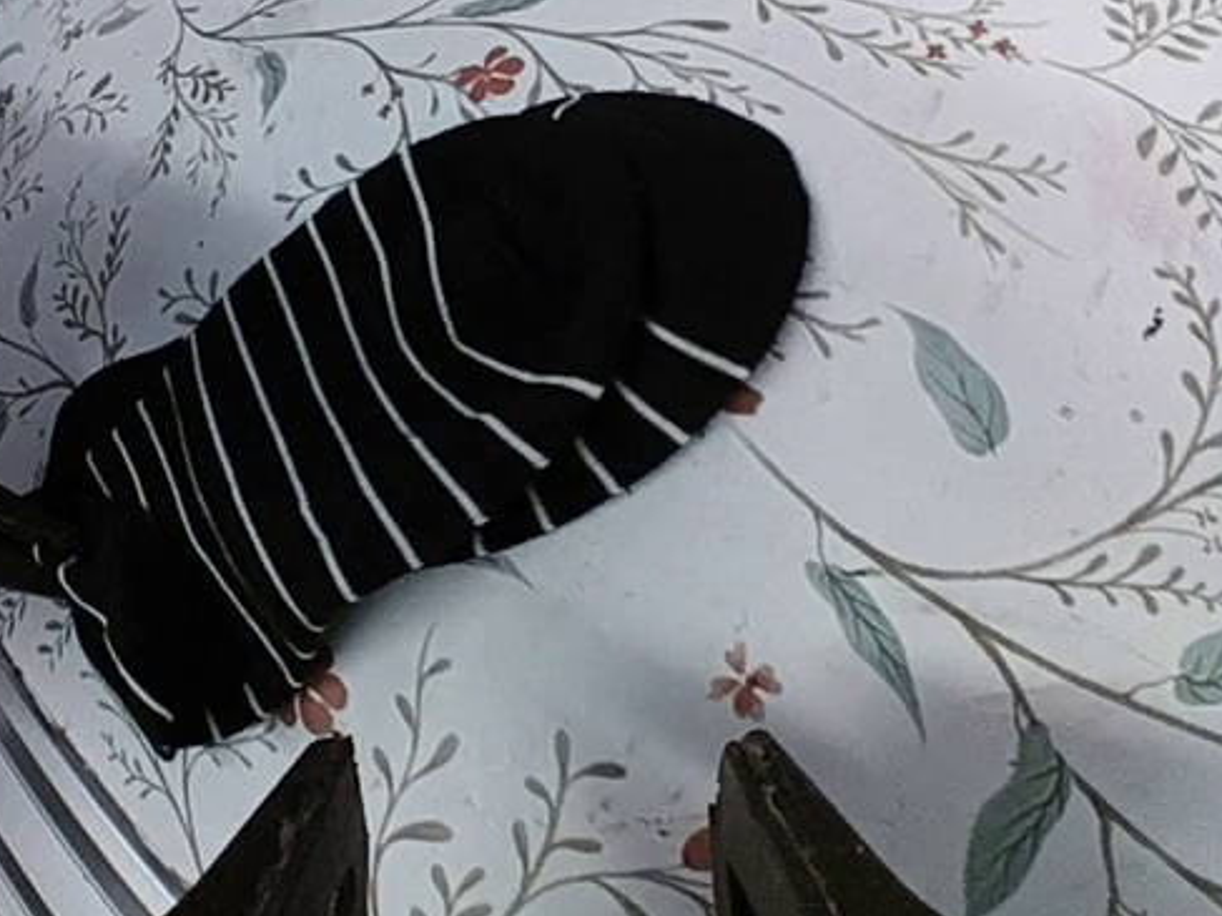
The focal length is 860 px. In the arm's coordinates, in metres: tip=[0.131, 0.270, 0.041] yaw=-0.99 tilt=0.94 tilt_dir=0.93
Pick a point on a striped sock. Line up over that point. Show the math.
Striped sock: at (533, 302)
Where the gripper would land: (629, 753)
Gap right in the image ≈ -0.011 m
Gap up in the image ≈ 0.075 m
Image right, in the arm's axes = (cos(yaw), sin(yaw)) = (cos(-0.99), sin(-0.99)) = (0.549, -0.836)
Image up, in the arm's axes = (-sin(yaw), cos(yaw)) = (0.836, 0.549)
Move = gap right * image right + gap up * image up = -0.011 * (0.549, -0.836) + 0.075 * (0.836, 0.549) = (0.057, 0.050) m
New position = tip + move = (0.131, 0.270) + (0.057, 0.050) = (0.188, 0.320) m
Distance to move = sqrt(0.057^2 + 0.050^2) = 0.076 m
Lined up before moving (within 0.02 m)? 0.076 >= 0.02, so no
